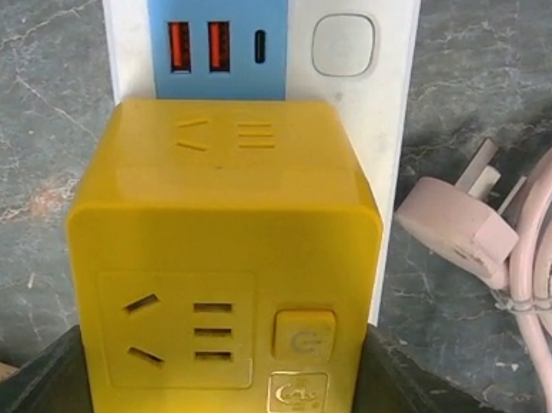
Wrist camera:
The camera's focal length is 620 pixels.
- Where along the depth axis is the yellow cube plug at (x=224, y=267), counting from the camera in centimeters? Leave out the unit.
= 11.7
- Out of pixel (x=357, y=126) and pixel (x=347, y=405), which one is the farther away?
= pixel (x=357, y=126)
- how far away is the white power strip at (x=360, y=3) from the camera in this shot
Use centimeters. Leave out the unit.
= 15.1
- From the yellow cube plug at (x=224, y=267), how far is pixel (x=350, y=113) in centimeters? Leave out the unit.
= 6.6
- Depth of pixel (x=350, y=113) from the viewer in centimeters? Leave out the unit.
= 16.4
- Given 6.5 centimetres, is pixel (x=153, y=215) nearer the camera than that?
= No
